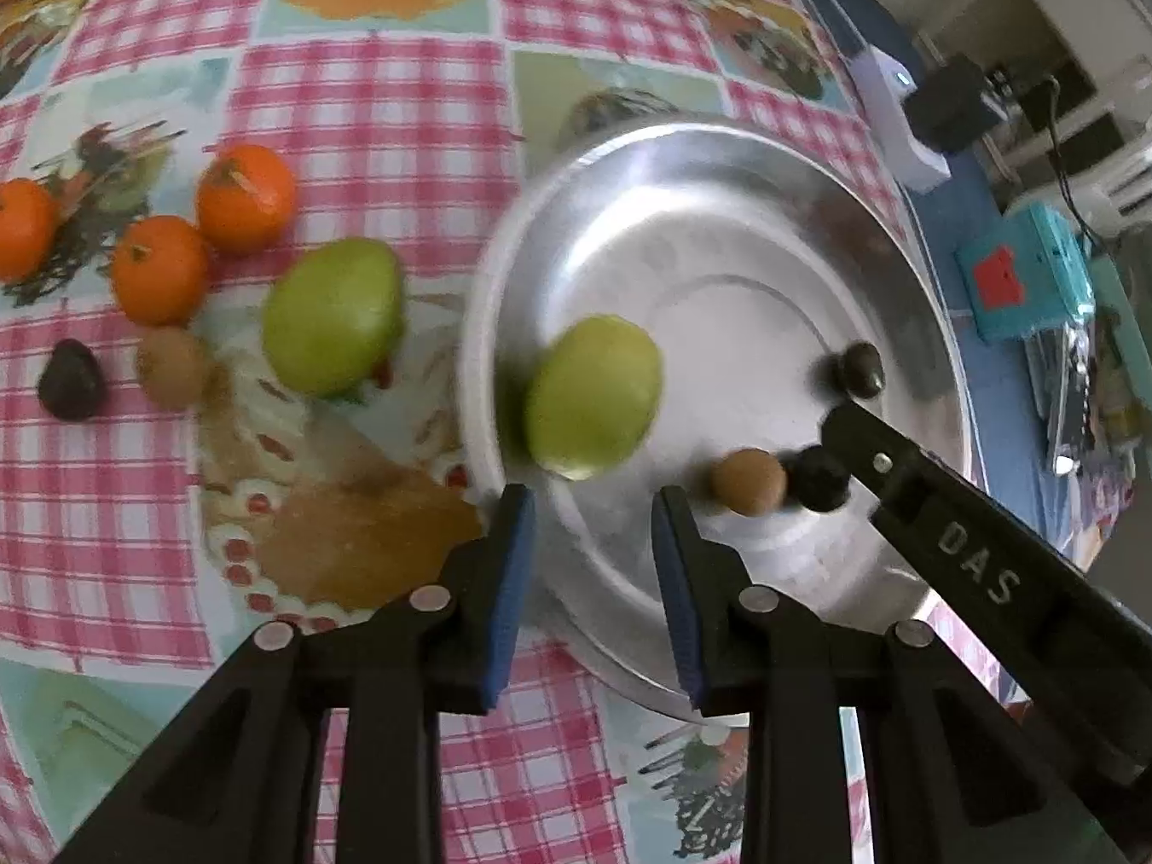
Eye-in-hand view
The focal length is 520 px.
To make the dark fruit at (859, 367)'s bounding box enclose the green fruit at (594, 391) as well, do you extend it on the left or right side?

Left.

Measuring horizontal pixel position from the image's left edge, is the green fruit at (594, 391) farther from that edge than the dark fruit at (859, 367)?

No.

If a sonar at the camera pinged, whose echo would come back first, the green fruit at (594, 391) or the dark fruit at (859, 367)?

The green fruit.

